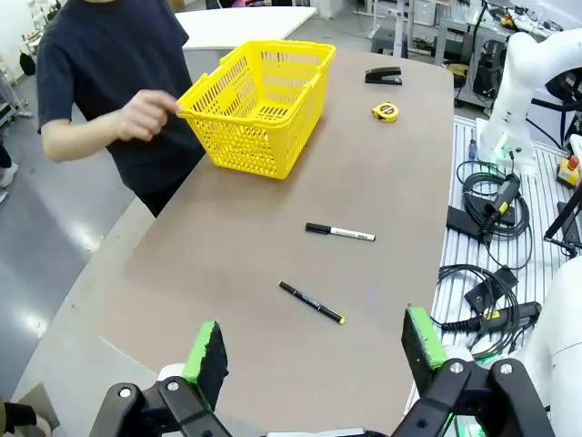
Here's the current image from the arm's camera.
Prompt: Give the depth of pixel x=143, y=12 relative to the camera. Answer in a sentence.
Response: That's 24.7 inches.

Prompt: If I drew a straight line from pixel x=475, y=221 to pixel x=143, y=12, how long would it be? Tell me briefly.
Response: ~39.0 inches

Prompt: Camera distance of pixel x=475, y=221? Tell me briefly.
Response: Somewhere near 30.4 inches.

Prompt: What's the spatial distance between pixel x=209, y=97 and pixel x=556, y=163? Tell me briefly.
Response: approx 45.1 inches

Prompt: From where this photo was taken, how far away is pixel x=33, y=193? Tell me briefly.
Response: Looks like 88.2 inches.

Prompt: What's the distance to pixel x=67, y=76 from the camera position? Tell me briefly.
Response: Close to 22.5 inches.

